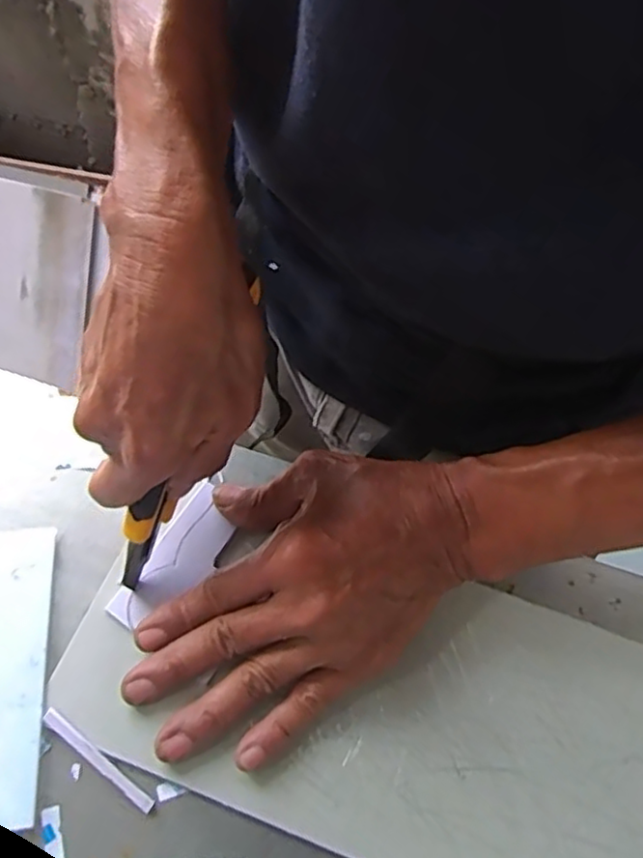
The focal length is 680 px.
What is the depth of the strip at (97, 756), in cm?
30.3
